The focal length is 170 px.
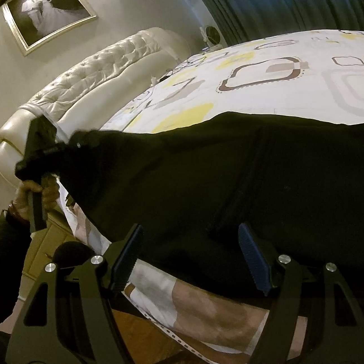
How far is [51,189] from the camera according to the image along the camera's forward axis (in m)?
0.247

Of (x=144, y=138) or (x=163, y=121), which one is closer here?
(x=144, y=138)

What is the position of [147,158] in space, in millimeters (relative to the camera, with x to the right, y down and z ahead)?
(-55, -37, 267)

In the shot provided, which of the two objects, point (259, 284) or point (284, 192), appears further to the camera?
point (284, 192)

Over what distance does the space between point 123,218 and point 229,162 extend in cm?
15.3

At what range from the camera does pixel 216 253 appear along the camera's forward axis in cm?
13.5

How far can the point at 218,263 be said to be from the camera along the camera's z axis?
5.06 inches

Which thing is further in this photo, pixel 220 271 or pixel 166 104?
pixel 166 104

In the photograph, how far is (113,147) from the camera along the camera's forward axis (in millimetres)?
276

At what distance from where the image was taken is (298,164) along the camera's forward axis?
0.472 feet

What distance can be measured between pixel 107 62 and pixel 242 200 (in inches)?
56.40

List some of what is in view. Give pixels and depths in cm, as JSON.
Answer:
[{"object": "pants", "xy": [275, 173], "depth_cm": 15.2}]

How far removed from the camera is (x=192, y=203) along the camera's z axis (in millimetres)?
182

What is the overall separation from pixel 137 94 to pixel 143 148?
107.5 centimetres

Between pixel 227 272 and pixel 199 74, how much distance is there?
84.0cm

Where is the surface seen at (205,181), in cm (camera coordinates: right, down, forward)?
(2.6, -0.1, 19.4)

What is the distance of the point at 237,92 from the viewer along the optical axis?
35.0cm

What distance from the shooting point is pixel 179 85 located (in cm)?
73.9
